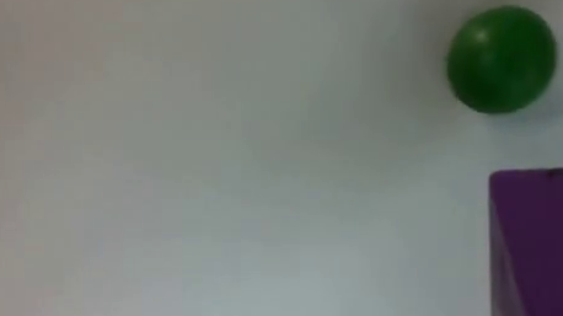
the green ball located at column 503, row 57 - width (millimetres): 43
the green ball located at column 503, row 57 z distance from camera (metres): 0.30
